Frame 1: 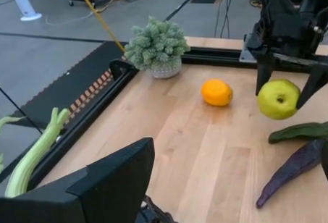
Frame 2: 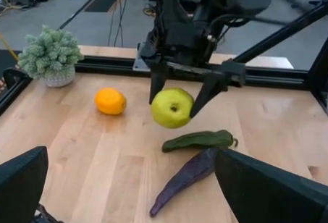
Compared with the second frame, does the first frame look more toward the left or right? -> left
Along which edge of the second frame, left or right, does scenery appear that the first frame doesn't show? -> right
